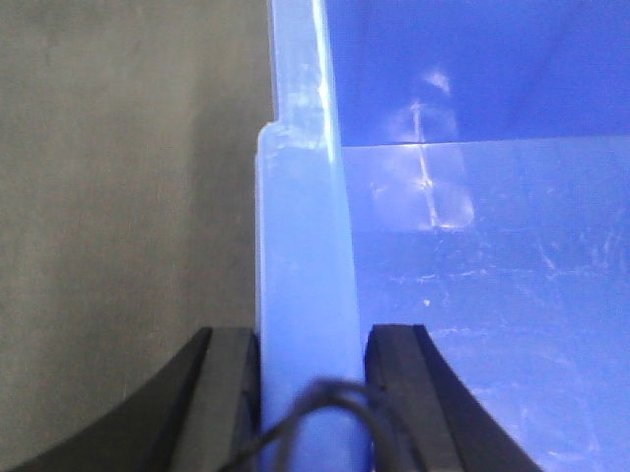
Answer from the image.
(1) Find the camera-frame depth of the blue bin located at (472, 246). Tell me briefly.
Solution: Looks like 30.4 cm.
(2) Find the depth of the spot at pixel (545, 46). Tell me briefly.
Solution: Looks like 25.6 cm.
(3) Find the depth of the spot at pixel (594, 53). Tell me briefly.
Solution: Looks like 26.0 cm.
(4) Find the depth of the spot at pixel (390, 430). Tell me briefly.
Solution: Looks like 8.4 cm.
